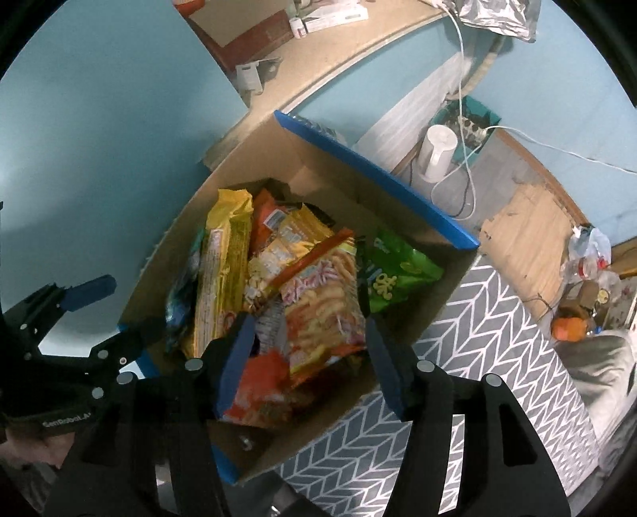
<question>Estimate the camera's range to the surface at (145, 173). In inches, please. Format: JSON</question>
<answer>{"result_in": 10.5}</answer>
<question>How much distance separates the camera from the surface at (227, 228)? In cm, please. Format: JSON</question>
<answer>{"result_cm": 20.3}</answer>
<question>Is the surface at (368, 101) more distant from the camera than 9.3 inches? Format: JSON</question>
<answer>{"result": true}</answer>
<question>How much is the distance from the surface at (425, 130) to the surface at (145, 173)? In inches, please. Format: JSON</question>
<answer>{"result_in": 42.2}</answer>
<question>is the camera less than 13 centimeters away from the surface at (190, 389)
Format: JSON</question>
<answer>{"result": true}</answer>
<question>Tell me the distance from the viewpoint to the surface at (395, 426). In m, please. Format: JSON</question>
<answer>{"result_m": 0.226}</answer>
